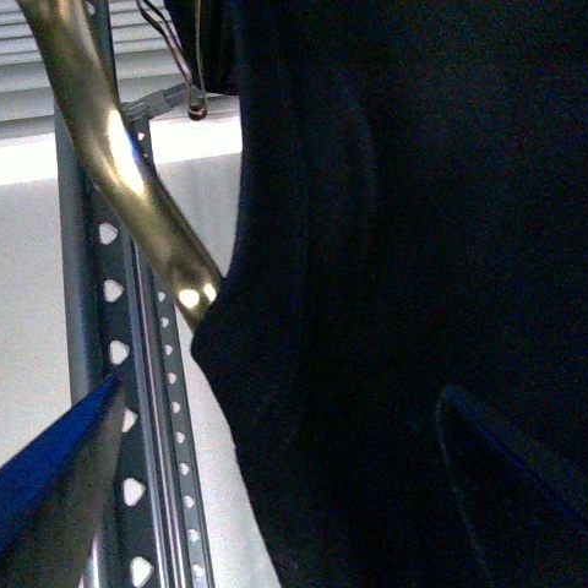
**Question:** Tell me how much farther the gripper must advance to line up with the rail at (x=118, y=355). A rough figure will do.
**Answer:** roughly 25cm

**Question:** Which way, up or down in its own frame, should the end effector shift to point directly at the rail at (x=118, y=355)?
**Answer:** down

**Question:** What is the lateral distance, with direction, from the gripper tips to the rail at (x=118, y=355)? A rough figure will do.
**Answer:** left by 10cm

